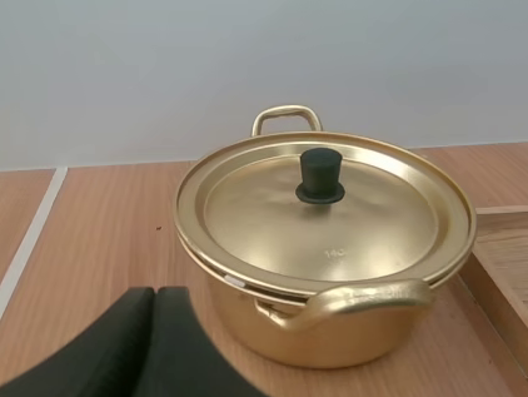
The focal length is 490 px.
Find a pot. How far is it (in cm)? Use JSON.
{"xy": [345, 338], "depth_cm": 24.6}
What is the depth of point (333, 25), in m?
0.432
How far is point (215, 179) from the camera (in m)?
0.318
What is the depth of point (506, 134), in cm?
49.1
